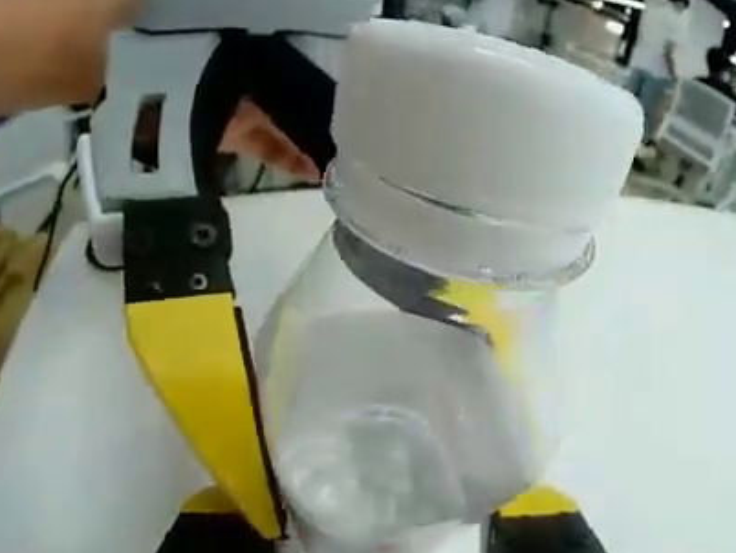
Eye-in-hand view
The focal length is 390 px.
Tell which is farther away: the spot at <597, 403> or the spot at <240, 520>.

The spot at <597, 403>.

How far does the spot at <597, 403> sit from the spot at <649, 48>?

Approximately 348.2 cm.

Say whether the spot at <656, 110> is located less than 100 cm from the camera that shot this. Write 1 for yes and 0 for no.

0

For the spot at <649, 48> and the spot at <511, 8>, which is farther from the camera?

The spot at <511, 8>.

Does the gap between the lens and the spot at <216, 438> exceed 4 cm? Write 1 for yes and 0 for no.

1

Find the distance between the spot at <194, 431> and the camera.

Approximately 7.6 cm.

